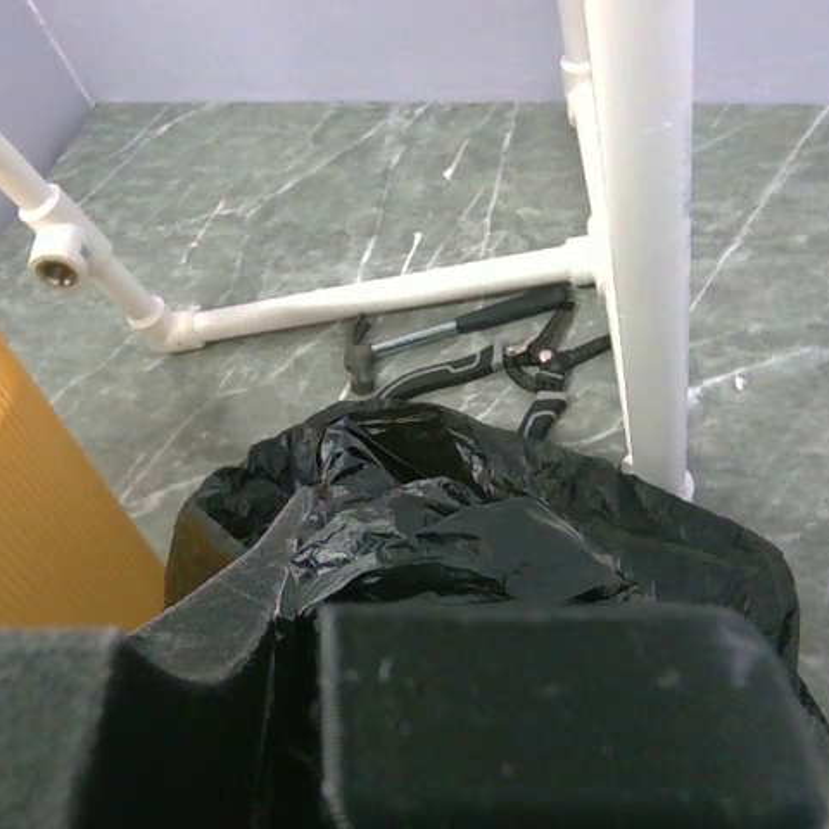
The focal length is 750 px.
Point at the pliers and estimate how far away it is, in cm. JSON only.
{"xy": [539, 367], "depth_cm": 51.2}
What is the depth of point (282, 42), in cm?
73.4
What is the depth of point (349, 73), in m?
0.73
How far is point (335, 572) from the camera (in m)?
0.10
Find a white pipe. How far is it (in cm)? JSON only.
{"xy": [503, 275], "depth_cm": 54.0}
